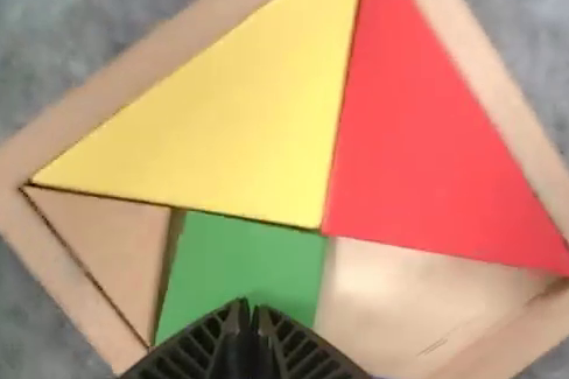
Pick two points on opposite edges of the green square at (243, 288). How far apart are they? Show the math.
Actual size ≈ 3.7 cm
Edge pixels: (170, 275), (316, 301)
Apparent size = √((316 - 170)² + (301 - 275)²) = 148 px
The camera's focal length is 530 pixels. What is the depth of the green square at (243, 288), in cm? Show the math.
Depth = focal length · actual size / apparent size = 530 · 3.7 / 148 = 13.2 cm
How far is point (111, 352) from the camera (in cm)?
13.2
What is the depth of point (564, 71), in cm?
14.2
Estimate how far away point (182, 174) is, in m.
0.127
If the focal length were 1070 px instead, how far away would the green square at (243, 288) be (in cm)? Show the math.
Depth = focal length · actual size / apparent size = 1070 · 3.7 / 148 = 26.8 cm
